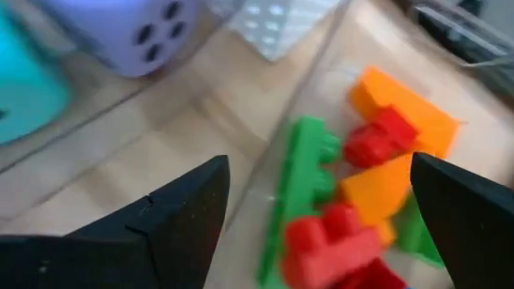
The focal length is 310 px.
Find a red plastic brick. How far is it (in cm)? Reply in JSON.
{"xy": [380, 140], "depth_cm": 22.9}
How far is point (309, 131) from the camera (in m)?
0.239
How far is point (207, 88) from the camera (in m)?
0.269
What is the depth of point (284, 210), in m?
0.218
